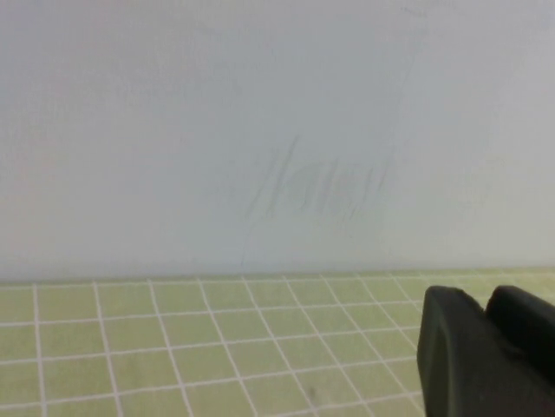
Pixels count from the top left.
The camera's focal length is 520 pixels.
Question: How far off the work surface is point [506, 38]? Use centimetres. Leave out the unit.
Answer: 27.4

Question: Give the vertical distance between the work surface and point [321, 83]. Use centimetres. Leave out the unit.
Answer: 20.4

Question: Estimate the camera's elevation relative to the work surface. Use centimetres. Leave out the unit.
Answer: 31.0

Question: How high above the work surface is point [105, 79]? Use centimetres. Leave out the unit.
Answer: 18.2

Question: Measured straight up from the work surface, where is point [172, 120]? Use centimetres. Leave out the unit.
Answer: 15.6

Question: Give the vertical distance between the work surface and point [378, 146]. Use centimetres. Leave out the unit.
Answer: 15.1

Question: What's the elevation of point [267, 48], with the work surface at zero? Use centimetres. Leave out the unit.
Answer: 22.5

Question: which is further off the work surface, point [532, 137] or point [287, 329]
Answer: point [532, 137]

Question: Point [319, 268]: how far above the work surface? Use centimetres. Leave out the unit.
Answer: 0.0

